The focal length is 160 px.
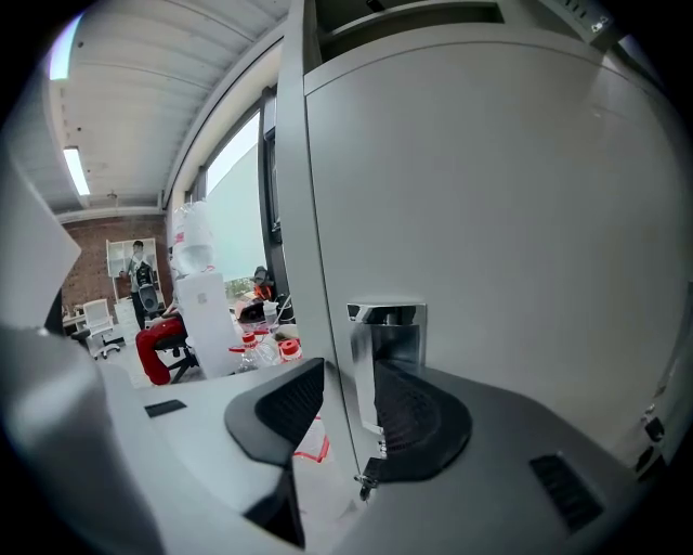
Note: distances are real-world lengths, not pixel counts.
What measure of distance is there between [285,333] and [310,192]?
0.92m

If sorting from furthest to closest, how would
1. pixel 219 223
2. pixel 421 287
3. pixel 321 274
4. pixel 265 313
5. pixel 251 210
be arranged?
pixel 219 223 → pixel 251 210 → pixel 265 313 → pixel 321 274 → pixel 421 287

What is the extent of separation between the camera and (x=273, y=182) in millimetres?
1075

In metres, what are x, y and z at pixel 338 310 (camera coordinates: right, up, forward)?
(-0.005, -0.018, 0.098)

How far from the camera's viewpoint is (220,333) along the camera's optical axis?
0.87 metres

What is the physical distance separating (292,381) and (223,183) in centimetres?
236.2

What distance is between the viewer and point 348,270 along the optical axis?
0.09 m

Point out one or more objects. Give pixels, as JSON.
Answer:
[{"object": "closed door", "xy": [487, 218]}, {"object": "chrome recessed handle", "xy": [383, 324]}]

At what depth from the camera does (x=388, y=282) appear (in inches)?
3.25

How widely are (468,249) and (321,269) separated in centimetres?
7.9

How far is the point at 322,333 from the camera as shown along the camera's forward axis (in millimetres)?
105

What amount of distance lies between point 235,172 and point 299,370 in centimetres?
210.7

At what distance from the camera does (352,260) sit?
0.09m

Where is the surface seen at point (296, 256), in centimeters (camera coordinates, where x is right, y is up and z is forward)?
(-3.4, 1.6, 10.6)

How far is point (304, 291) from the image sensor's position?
0.351ft

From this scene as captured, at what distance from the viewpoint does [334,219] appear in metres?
0.09

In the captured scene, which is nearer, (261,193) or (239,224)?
(261,193)

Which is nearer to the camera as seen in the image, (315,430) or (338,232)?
(338,232)
